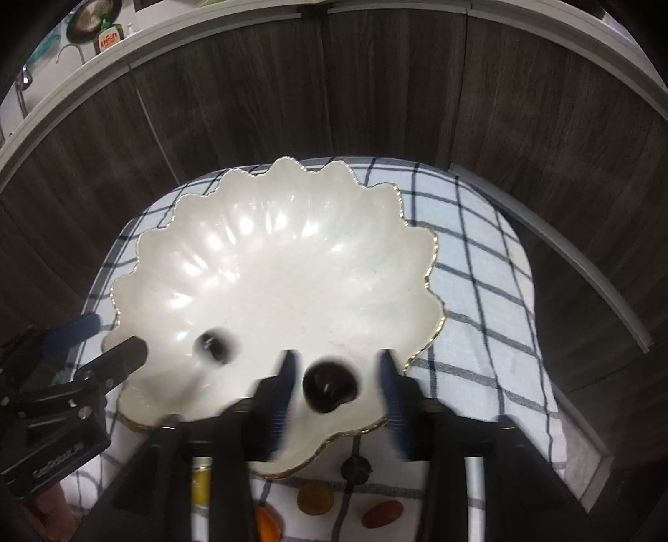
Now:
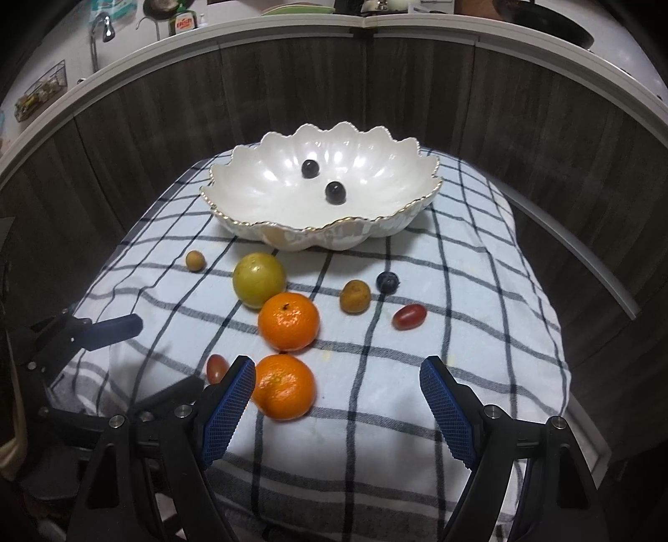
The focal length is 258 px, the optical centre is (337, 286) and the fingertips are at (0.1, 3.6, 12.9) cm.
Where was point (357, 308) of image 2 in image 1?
[320, 508]
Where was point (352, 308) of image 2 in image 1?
[313, 507]
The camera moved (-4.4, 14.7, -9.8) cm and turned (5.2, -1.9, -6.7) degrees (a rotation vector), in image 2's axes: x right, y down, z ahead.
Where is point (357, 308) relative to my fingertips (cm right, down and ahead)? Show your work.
Same point in image 1: (320, 508)
Lens distortion: too large to triangulate
Depth ≈ 20.9 cm
Right of the camera = (x - centre x) × depth / focal length = (357 - 337) × 20.9 / 258 = 1.6 cm
Down from the camera = (y - centre y) × depth / focal length = (308 - 286) × 20.9 / 258 = 1.8 cm
From the fingertips = (right, down, depth) - fingertips = (1.6, 1.8, 20.9) - (0.1, 3.6, 12.9) = (1.5, -1.8, 8.0) cm
Between the fingers? no
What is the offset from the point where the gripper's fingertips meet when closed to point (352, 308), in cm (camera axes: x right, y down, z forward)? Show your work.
Same point in image 1: (313, 507)
Lens distortion: too large to triangulate
Depth ≈ 20.8 cm
Right of the camera = (x - centre x) × depth / focal length = (352 - 337) × 20.8 / 258 = 1.2 cm
Down from the camera = (y - centre y) × depth / focal length = (308 - 286) × 20.8 / 258 = 1.8 cm
From the fingertips = (right, down, depth) - fingertips = (1.2, 1.8, 20.8) - (0.1, 3.6, 12.9) = (1.1, -1.8, 7.9) cm
Between the fingers? no
